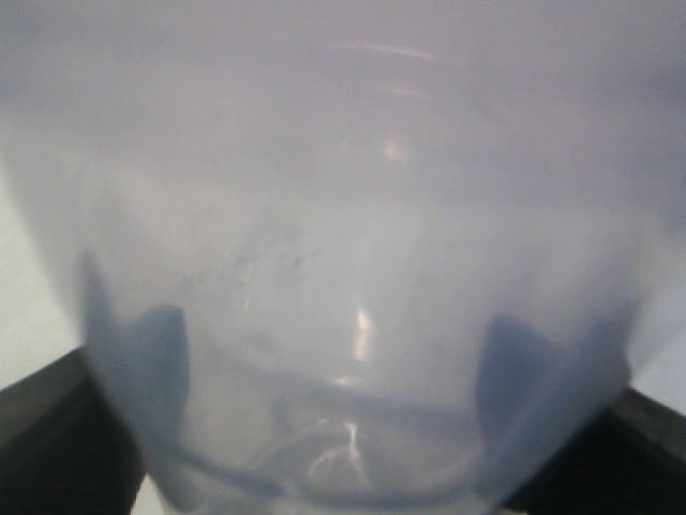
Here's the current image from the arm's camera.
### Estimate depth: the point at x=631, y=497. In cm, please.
7.8 centimeters from the camera.

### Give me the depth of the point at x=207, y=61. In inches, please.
Its depth is about 11.9 inches.

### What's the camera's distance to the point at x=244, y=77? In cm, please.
Roughly 29.9 centimeters.

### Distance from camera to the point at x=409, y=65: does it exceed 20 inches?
no

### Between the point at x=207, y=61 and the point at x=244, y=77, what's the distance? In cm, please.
Best guess: 2.4 centimeters.

